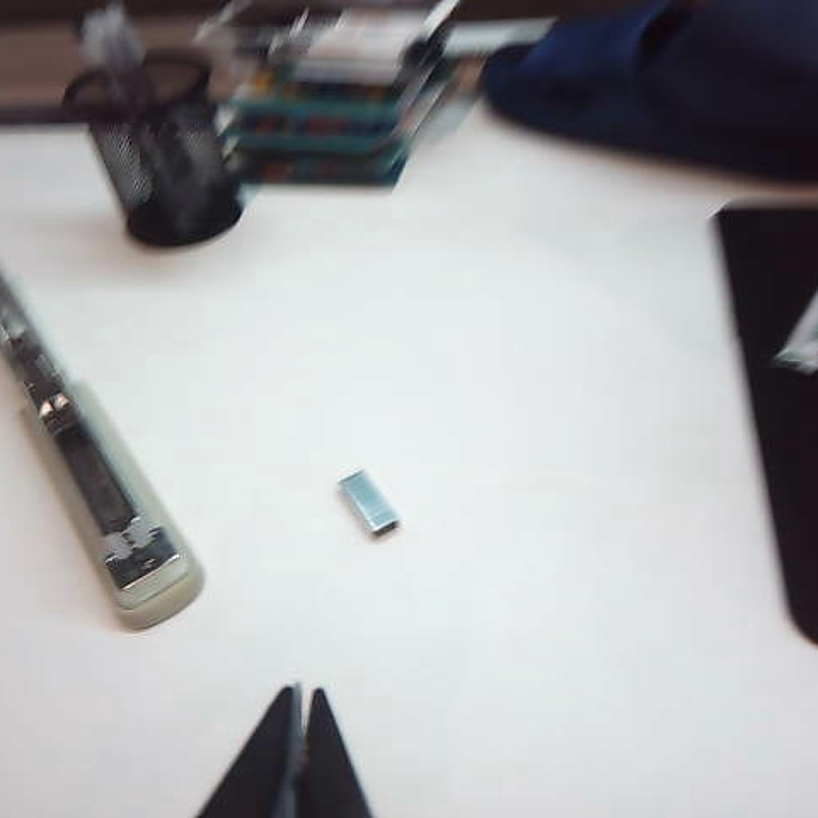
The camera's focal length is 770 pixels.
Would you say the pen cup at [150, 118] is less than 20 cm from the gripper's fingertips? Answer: No.
